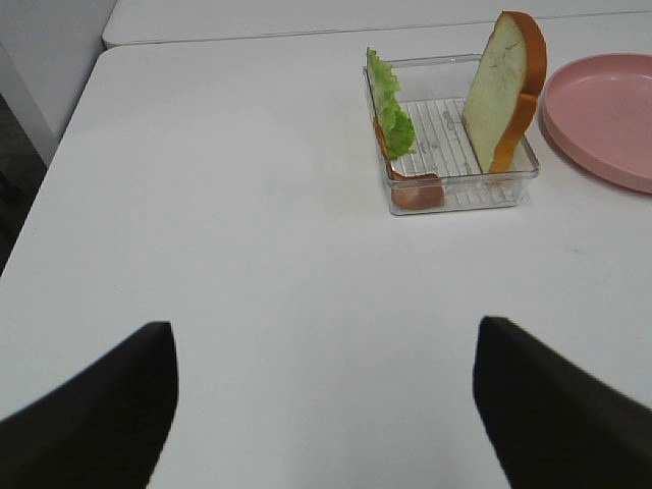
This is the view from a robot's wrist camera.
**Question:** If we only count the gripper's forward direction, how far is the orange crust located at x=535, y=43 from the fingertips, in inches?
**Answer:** 13.1

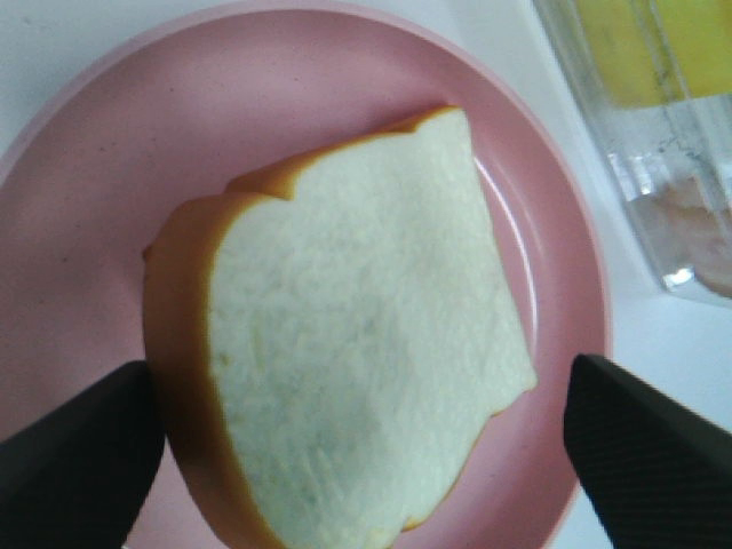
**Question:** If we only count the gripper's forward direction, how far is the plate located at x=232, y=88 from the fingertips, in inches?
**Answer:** 3.3

